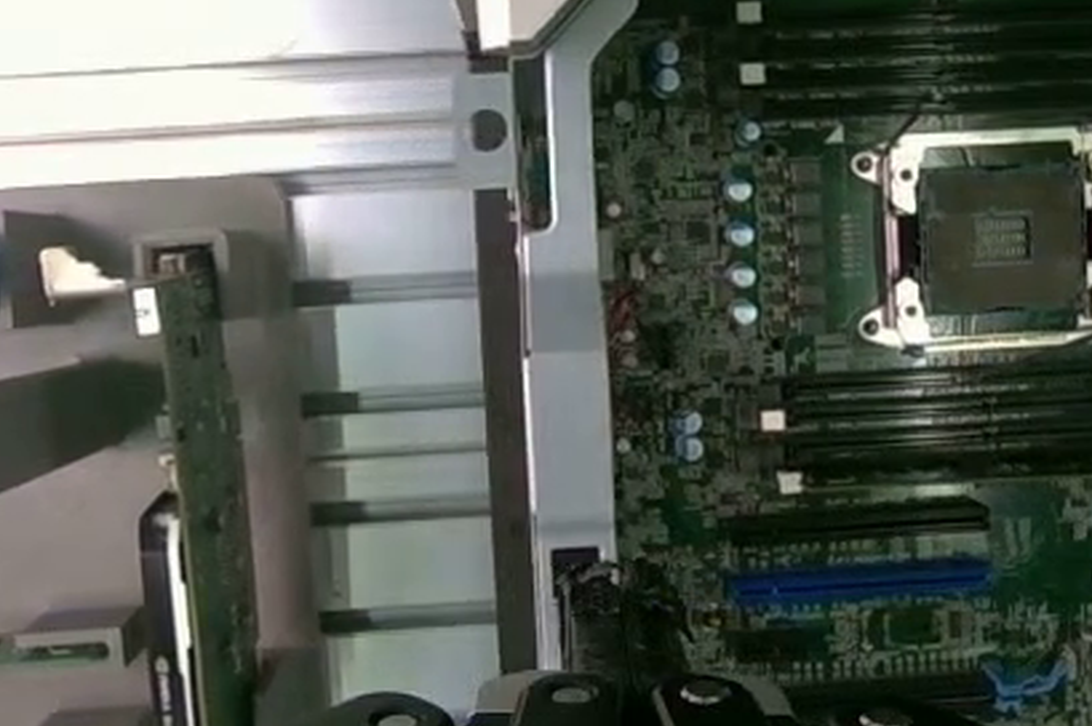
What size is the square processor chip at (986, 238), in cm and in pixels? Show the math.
Physical size ≈ 5.8 cm
Edge pixels: (919, 241), (1085, 236)
Size in the image = √((1085 - 919)² + (241 - 236)²) = 166 px
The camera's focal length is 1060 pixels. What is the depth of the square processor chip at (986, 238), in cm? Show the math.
Depth = focal length × physical size / size in the image = 1060 × 5.8 / 166 = 37.0 cm
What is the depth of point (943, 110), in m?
0.358
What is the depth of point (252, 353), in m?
0.370
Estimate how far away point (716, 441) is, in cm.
36.1
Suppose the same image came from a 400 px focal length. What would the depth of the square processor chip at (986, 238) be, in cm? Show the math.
Depth = focal length × physical size / size in the image = 400 × 5.8 / 166 = 14.0 cm
